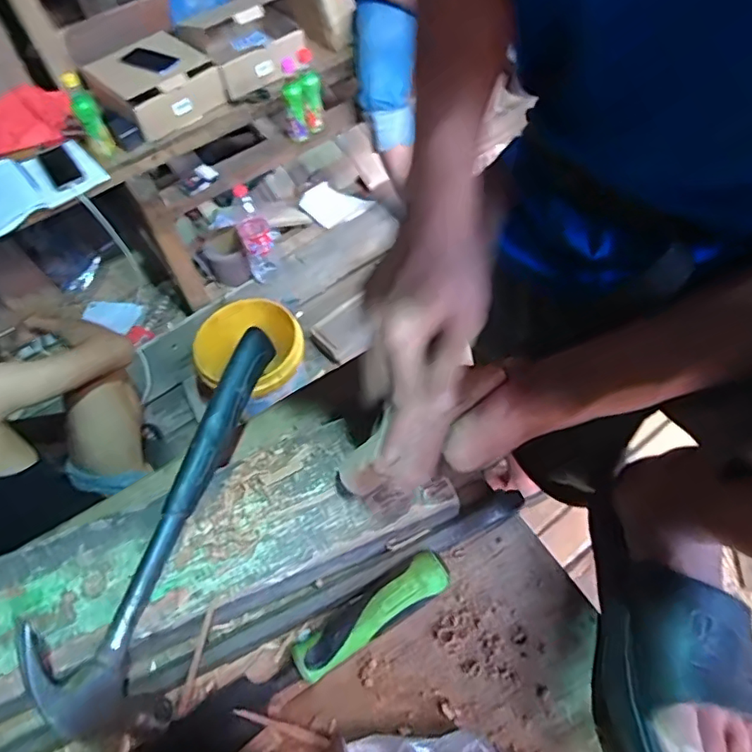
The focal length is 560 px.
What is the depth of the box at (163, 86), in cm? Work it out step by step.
Edge pixels: (111, 109), (212, 62)
Actual span ~ 30.0 cm
Apparent span = sqrt((212 - 111)**2 + (109 - 62)**2) = 111 px
Distance from the camera = focal length * actual span / apparent span = 560 * 30.0 / 111 = 151.4 cm
